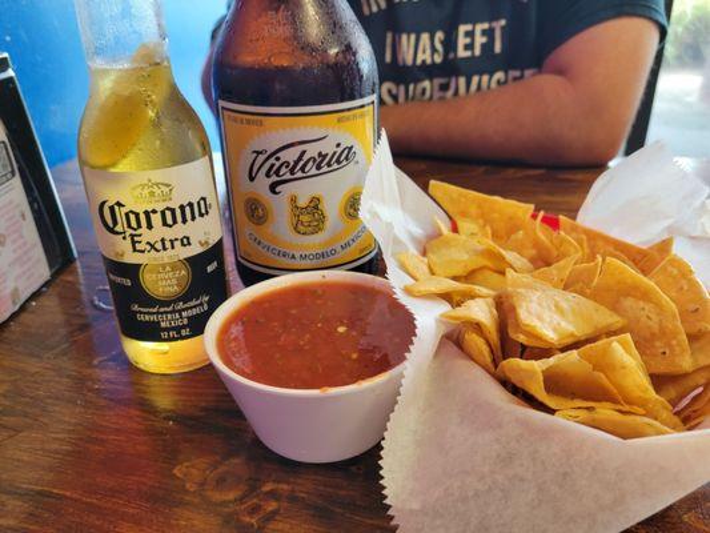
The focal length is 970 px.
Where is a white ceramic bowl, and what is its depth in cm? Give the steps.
Position in the image: (309, 407)
Edges: (227, 300), (361, 452)
Size in the image = √((361 - 227)² + (452 - 300)²) = 203 px
Actual size ≈ 8.1 cm
Depth = focal length × actual size / size in the image = 970 × 8.1 / 203 = 38.7 cm
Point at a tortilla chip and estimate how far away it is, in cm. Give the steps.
Position in the image: (562, 383)
Edges: (498, 365), (640, 411)
Size in the image = √((640 - 498)² + (411 - 365)²) = 149 px
Actual size ≈ 5.9 cm
Depth = focal length × actual size / size in the image = 970 × 5.9 / 149 = 38.4 cm
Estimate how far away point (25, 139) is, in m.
0.53
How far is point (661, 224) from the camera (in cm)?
51.0
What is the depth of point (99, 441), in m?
0.42
